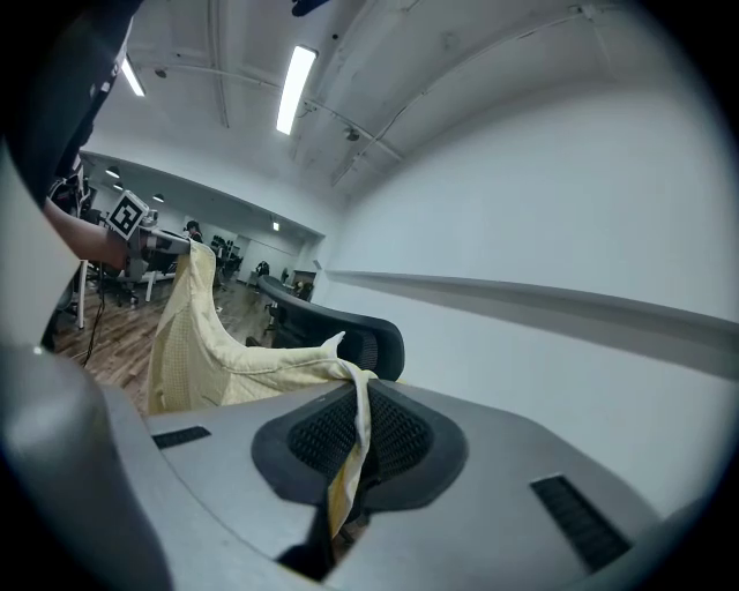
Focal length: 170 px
- depth of pixel column 218, row 219: 13.4 ft
- distant one of pixel column 407, row 352, pixel column 282, row 247: pixel column 282, row 247
- pixel column 368, row 219 or pixel column 231, row 314 farther away: pixel column 231, row 314
- estimated depth of pixel column 336, row 254: 9.5 ft
- sensor-to-pixel column 234, row 224 distance: 14.0 ft
